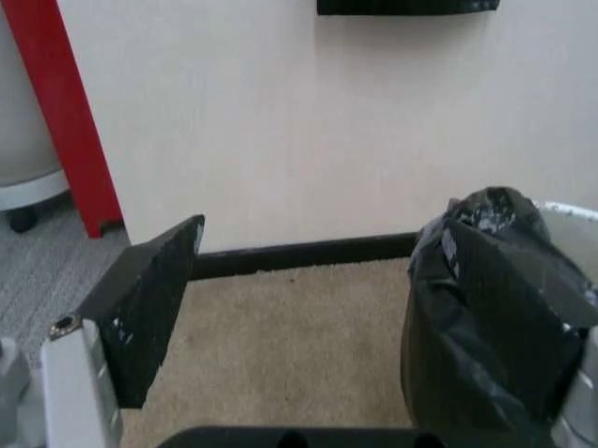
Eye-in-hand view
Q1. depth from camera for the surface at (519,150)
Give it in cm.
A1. It's roughly 64.2 centimeters from the lens.

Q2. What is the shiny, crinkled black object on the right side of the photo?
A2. It is a black plastic bag.

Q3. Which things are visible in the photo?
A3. Gripper fingers, black plastic bag, white panel, red post, carpet

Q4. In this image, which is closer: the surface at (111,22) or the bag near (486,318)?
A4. It's the bag near (486,318).

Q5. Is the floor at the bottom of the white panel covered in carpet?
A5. Yes, it is.

